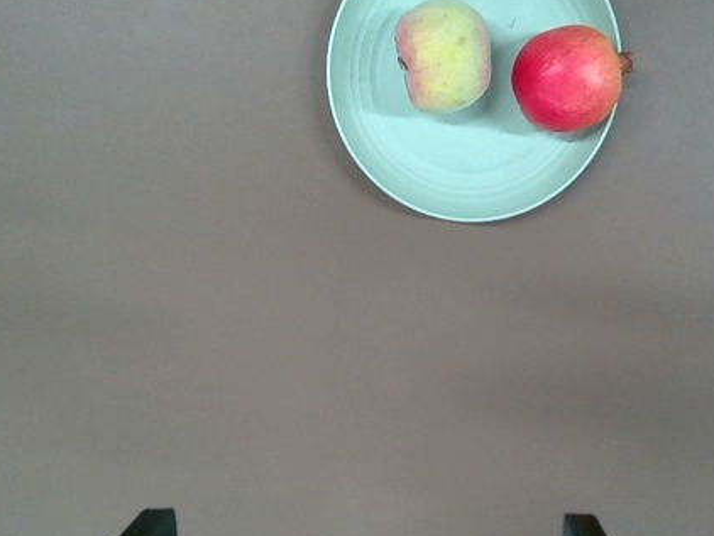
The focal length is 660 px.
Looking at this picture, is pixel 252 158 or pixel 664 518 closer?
pixel 252 158

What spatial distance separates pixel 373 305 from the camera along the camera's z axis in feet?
1.871

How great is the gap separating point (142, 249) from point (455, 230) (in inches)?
10.52

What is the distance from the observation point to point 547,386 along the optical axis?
573mm

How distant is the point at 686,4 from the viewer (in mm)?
494

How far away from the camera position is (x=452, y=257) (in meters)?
0.555

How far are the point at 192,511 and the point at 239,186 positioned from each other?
0.315m

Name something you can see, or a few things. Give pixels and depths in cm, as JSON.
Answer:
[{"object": "apple", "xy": [567, 78], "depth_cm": 44.6}, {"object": "green plate", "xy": [466, 180], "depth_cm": 53.3}]

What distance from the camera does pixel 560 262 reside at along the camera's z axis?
0.547 m

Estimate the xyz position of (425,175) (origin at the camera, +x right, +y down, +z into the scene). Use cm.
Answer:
(5.6, -7.5, 53.3)

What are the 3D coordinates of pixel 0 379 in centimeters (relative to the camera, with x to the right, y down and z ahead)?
(-32.0, 10.2, 61.7)

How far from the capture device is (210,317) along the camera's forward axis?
586 millimetres

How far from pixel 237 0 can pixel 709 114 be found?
1.271ft

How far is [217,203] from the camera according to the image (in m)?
0.563

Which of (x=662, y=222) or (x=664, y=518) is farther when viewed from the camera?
(x=664, y=518)

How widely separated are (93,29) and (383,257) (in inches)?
11.47

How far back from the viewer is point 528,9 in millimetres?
502
